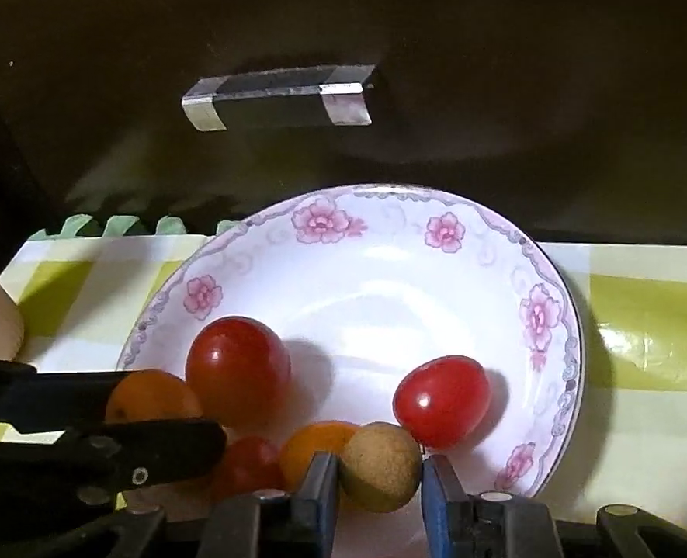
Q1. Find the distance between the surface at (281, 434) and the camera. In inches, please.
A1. 8.9 inches.

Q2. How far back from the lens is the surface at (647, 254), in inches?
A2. Depth: 9.4 inches.

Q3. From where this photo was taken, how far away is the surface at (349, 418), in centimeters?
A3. Depth: 22.5 centimeters.

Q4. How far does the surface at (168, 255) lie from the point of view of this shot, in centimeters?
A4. Approximately 32.7 centimeters.

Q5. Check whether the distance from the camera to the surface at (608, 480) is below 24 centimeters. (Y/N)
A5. Y

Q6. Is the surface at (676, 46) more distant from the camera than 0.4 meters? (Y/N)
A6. N

